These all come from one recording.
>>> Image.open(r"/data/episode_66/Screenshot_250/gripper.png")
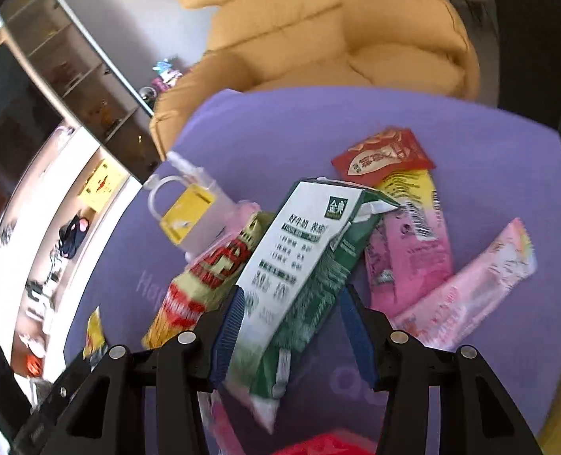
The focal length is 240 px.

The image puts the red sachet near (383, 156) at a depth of 163 millimetres.
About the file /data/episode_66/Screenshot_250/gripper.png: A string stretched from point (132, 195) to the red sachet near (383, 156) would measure 1742 millimetres.
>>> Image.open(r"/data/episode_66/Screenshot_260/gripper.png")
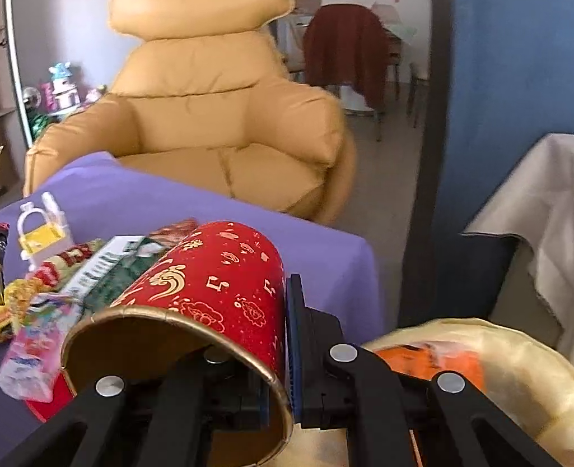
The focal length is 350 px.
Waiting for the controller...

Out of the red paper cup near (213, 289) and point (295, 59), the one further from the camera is point (295, 59).
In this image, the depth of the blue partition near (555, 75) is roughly 358 millimetres.
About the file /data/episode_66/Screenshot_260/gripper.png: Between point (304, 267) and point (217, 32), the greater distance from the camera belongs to point (217, 32).
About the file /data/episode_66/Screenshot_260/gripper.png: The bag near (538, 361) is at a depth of 211 millimetres.
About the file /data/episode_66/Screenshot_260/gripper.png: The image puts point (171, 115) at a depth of 952 millimetres.
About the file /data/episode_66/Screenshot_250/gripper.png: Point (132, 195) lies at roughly 1485 millimetres from the camera.
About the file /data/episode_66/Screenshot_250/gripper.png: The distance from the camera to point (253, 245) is 158 millimetres.
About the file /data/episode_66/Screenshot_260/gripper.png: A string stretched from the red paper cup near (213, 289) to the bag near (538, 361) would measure 269 millimetres.
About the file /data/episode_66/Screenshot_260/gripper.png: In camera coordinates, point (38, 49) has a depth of 1625 millimetres.
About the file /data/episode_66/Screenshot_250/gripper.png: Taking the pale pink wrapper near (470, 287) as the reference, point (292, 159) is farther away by 138 millimetres.
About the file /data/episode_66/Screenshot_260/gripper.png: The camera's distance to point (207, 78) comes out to 981 millimetres.
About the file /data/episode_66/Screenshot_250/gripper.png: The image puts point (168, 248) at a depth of 249 millimetres.
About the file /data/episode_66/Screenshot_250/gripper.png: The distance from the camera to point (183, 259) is 231 millimetres.
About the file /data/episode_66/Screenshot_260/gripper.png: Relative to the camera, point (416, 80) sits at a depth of 2805 millimetres.
